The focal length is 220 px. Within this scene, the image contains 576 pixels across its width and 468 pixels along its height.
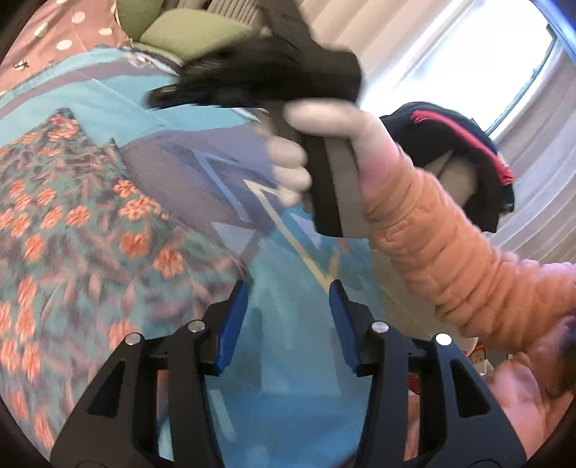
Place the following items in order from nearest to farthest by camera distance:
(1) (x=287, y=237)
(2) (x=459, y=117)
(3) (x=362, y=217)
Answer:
(3) (x=362, y=217)
(1) (x=287, y=237)
(2) (x=459, y=117)

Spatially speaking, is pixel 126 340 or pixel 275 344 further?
pixel 275 344

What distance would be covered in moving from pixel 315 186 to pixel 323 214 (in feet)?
0.070

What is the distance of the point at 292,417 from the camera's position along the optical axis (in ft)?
0.355

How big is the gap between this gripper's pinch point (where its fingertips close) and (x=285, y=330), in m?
0.041

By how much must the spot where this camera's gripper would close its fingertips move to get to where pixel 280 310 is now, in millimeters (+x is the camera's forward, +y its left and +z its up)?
(23, 5, -25)

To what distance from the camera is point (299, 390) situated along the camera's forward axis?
124 mm

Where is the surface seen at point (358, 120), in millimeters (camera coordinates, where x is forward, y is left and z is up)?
(126, -45, 70)

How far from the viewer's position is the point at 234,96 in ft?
0.407

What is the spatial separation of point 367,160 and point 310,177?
0.045m

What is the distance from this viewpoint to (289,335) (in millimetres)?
146

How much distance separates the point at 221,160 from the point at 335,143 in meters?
0.139

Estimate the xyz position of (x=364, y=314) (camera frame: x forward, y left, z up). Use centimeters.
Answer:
(8.7, -3.3, -3.7)

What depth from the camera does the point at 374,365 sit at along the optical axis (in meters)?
0.061

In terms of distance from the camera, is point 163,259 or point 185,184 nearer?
point 163,259

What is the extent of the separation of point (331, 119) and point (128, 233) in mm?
141

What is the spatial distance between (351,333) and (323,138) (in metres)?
0.117

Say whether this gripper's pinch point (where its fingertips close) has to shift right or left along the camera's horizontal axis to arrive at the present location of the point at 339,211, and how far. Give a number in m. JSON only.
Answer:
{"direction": "right", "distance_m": 0.037}

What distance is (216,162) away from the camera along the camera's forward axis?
22.0cm

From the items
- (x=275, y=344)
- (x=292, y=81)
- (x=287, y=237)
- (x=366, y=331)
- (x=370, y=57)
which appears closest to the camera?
(x=366, y=331)

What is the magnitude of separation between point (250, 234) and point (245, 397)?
0.123m

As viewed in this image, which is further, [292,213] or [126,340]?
[292,213]

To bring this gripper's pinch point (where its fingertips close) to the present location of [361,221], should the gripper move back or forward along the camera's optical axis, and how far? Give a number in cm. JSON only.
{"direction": "forward", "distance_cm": 2.8}

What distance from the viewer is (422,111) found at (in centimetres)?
43.9

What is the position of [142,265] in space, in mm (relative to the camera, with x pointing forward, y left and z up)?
(105, 82, -21)

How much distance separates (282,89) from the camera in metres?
0.115

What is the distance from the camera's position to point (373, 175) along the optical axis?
0.519 feet
